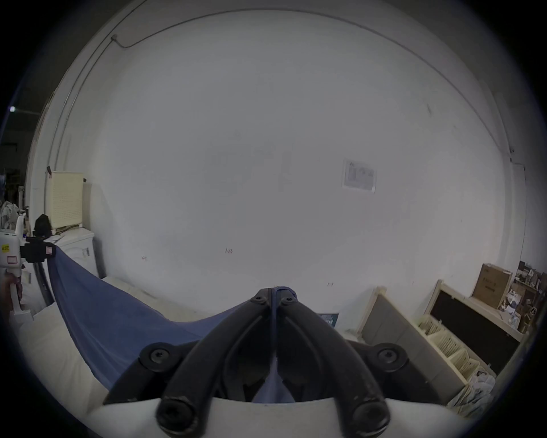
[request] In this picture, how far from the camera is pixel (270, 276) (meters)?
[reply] 0.873 meters
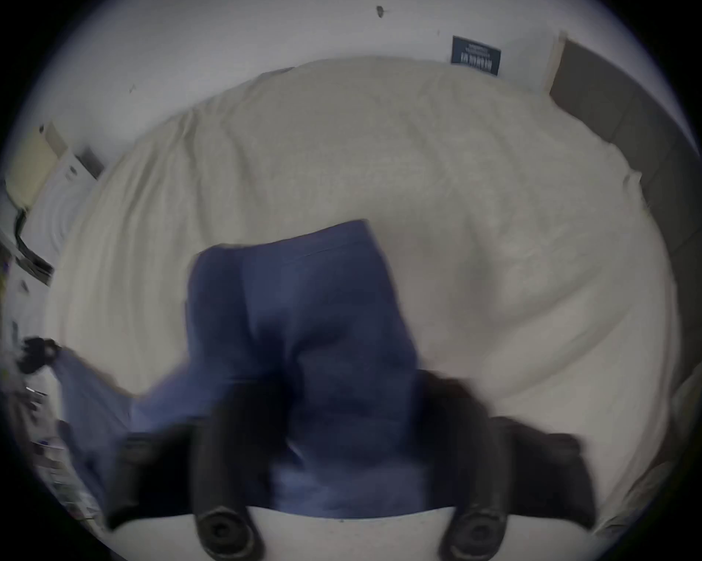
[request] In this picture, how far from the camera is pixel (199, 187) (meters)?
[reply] 0.159 meters
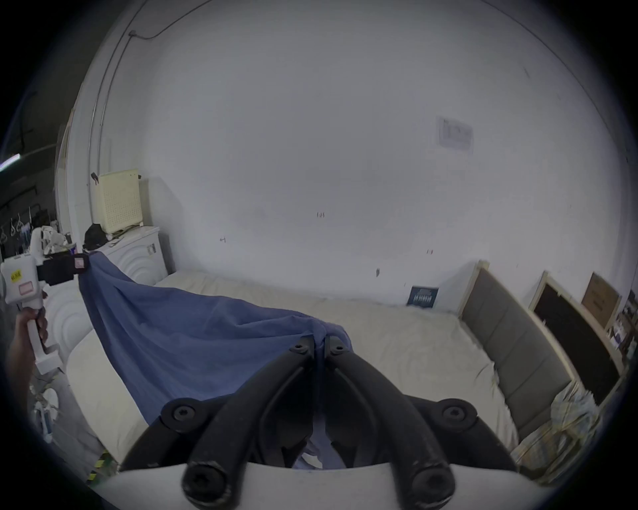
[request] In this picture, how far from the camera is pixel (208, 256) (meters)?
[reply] 1.208 meters
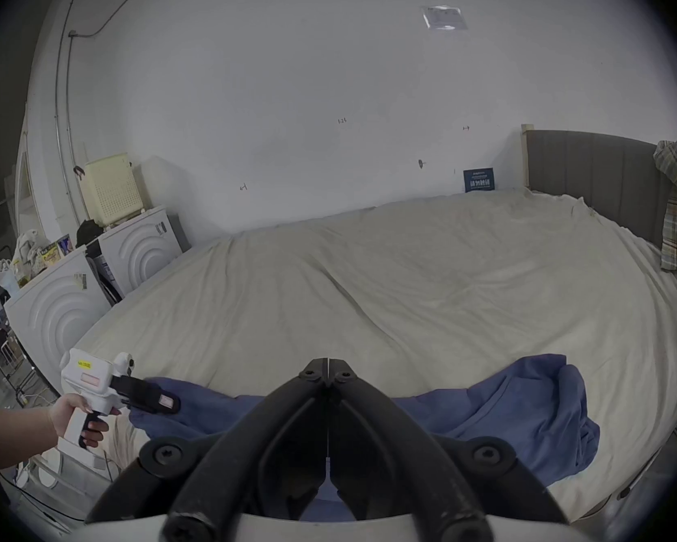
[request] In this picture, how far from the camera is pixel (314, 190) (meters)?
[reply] 1.164 meters
